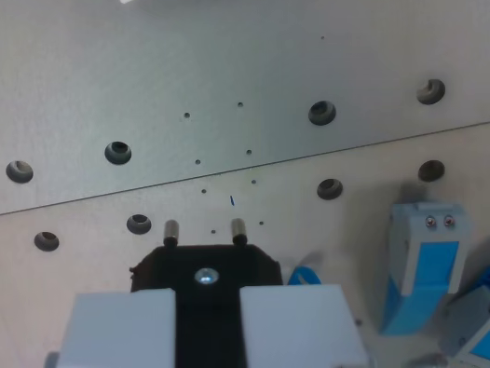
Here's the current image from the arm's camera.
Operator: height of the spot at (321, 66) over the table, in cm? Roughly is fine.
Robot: 0
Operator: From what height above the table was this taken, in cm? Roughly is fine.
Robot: 35
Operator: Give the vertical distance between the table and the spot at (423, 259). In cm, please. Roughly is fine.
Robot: 4
